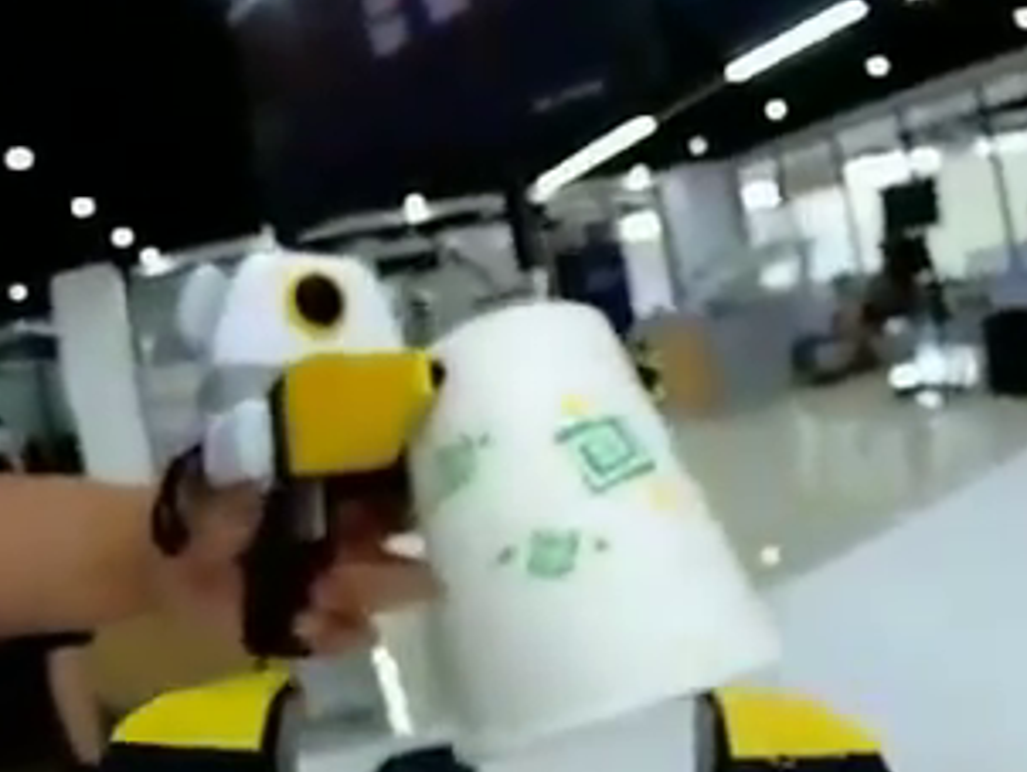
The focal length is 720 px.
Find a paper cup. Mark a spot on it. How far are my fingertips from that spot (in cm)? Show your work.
Where the fingertips would meet: pixel (549, 666), depth ≈ 12.8 cm
Paper cup: pixel (600, 596), depth ≈ 10.8 cm
Ahead = object depth - fingertip depth = 10.8 - 12.8 = -2.0 cm
Right of the fingertips ≈ 0.6 cm
Down from the fingertips ≈ -2.0 cm
Straight-line distance = sqrt(ahead^2 + right^2 + down^2) = sqrt((-2.0)^2 + 0.6^2 + (-2.0)^2) = 2.9 cm
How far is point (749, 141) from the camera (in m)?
5.507
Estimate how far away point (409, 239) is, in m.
6.371
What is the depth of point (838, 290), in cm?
530.3
